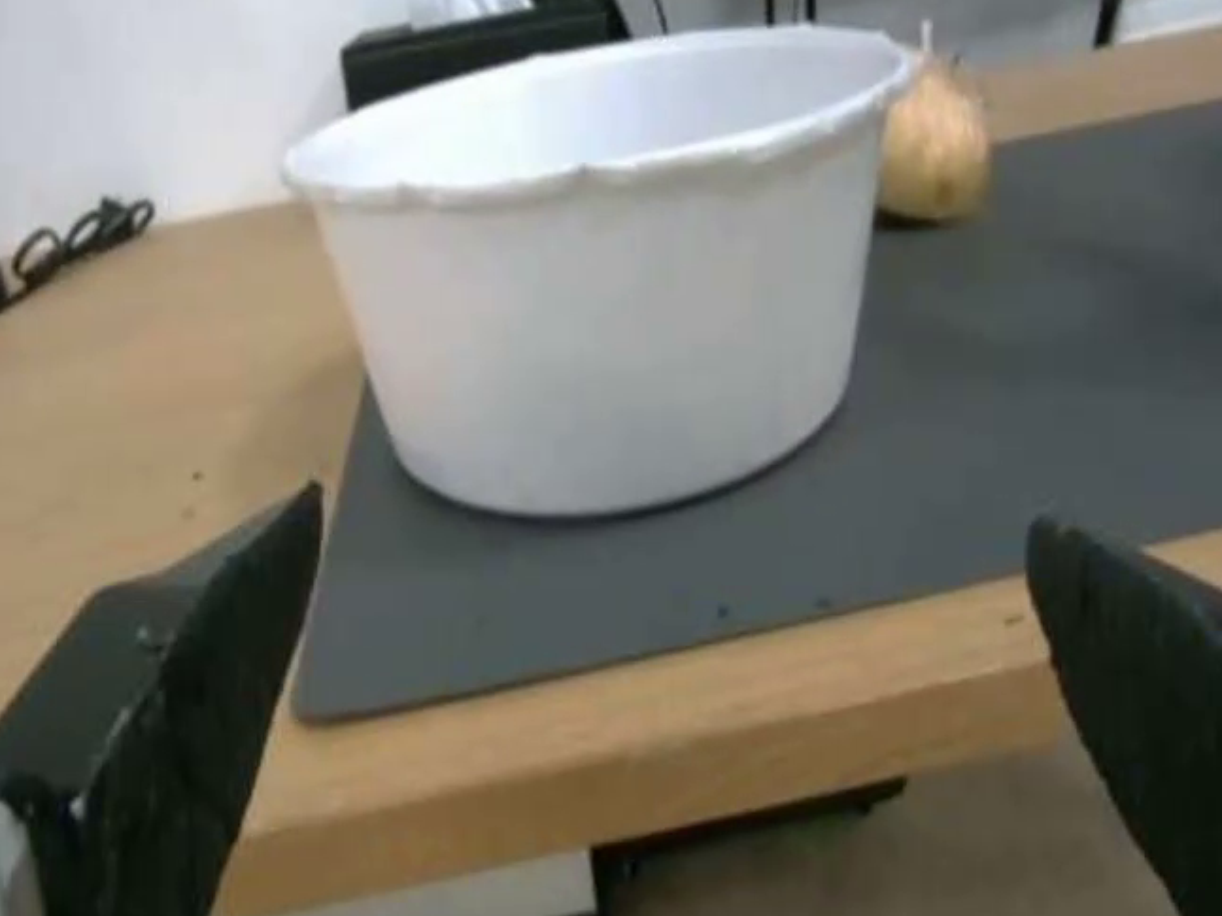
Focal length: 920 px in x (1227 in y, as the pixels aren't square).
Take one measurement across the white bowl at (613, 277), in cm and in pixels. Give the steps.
Physical size ~ 17.4 cm
Opposite edges: (354, 318), (867, 239)
Size in pixels = sqrt((867 - 354)**2 + (318 - 239)**2) = 519 px
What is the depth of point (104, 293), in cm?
64.6
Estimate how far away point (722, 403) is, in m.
0.29
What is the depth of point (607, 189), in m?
0.25
